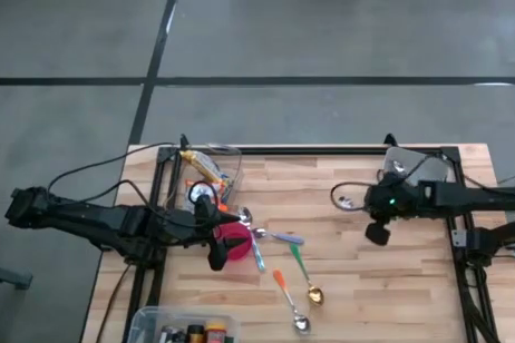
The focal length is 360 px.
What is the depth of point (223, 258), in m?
0.766
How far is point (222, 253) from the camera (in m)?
0.769
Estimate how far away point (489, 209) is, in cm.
72.7
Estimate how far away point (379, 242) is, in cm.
88.0
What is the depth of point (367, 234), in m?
0.874
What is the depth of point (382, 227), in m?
0.882
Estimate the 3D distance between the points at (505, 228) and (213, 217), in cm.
67.5
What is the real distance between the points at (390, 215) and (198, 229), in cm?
45.4
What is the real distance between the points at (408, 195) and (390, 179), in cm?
5.1
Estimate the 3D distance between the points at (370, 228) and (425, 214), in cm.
15.2
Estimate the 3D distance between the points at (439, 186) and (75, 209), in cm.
75.9
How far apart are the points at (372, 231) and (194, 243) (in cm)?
42.2
